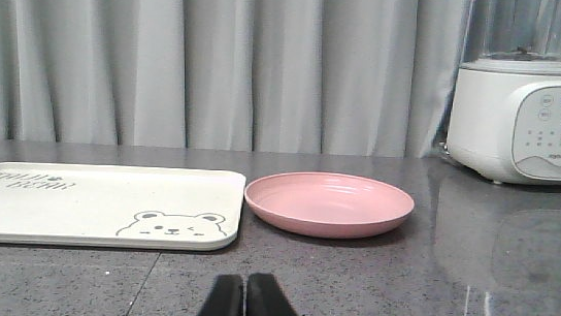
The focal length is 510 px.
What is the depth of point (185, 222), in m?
0.575
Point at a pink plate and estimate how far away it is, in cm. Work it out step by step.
Pixel: (314, 204)
Endpoints: (246, 198), (409, 212)
Span in the image = sqrt((409 - 246)**2 + (212 - 198)**2) = 164 px
Actual span ~ 18.8 cm
Distance = focal length * actual span / span in the image = 510 * 18.8 / 164 = 58.5 cm
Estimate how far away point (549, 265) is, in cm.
50.7
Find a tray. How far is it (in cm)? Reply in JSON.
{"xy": [13, 202], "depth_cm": 62.3}
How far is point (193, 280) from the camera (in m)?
0.453
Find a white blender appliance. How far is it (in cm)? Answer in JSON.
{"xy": [513, 115], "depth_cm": 71.9}
